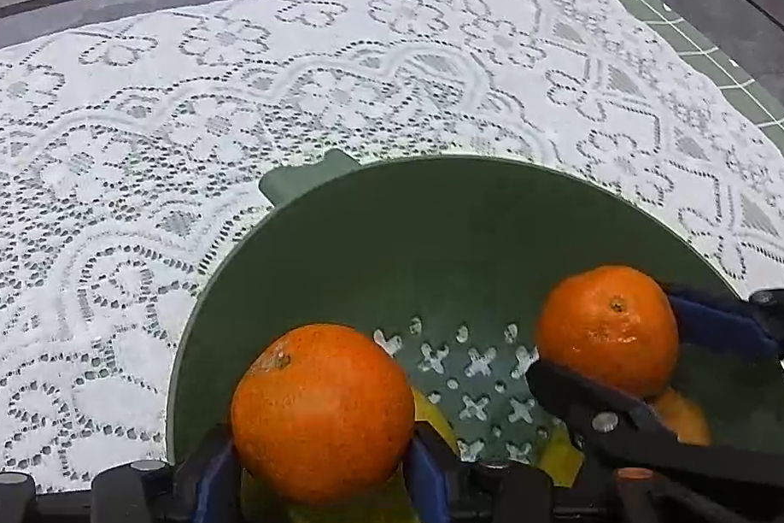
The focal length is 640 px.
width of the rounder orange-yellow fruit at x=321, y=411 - 0.039 meters
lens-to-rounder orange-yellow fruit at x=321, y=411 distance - 0.128 meters
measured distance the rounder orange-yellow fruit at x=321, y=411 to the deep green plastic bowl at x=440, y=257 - 0.129 meters
